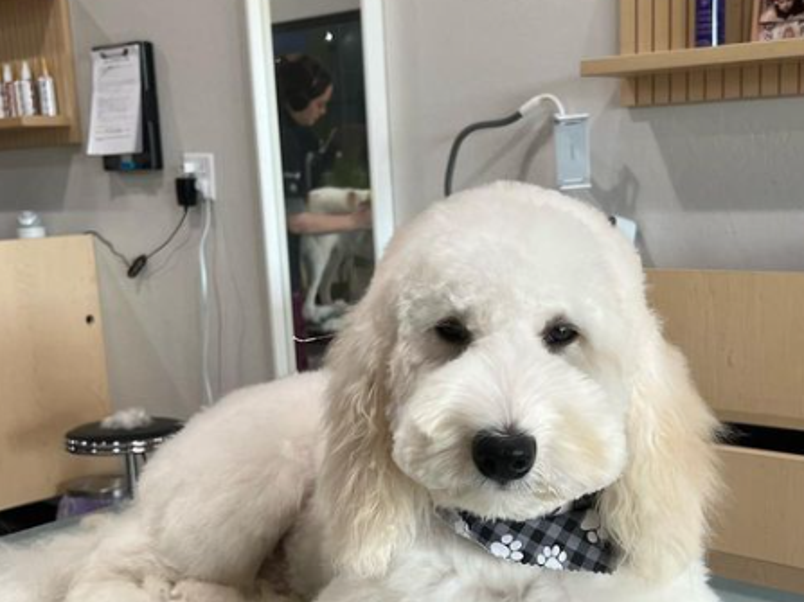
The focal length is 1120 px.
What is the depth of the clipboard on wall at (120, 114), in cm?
335.9
